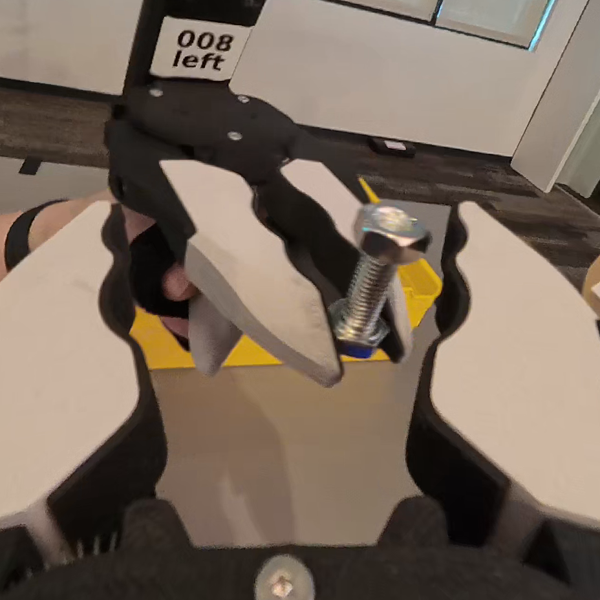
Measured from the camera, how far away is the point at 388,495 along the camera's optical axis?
0.421m

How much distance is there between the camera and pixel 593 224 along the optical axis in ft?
10.136

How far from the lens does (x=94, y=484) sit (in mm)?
70

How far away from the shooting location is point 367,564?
5.7 centimetres

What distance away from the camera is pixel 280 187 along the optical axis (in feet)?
0.602

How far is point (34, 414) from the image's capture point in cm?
7.5

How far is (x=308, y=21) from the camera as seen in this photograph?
2657mm

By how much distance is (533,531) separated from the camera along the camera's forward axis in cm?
6.6

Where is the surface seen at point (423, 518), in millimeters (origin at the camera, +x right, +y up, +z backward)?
(14, -24, -64)

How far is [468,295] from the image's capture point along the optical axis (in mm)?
95

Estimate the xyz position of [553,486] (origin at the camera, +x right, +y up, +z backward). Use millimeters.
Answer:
(31, -22, -68)
